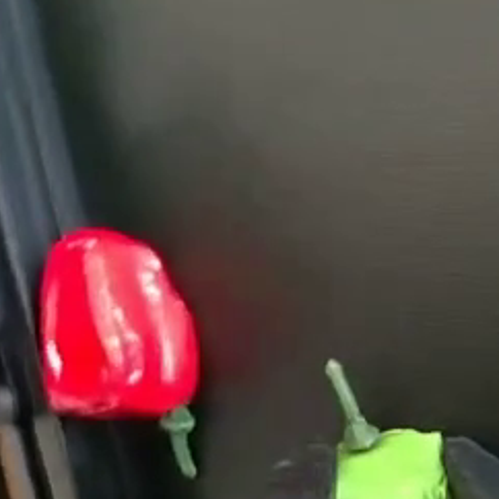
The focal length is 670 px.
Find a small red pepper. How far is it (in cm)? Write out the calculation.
Pixel: (118, 322)
Edges: (41, 349), (197, 355)
Span in pixels = sqrt((197 - 41)^2 + (355 - 349)^2) = 156 px
Physical span: about 3.0 cm
Depth = focal length * physical span / span in pixels = 670 * 3.0 / 156 = 12.9 cm
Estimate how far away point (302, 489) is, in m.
0.08
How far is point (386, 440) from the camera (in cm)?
10.2
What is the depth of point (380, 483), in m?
0.09
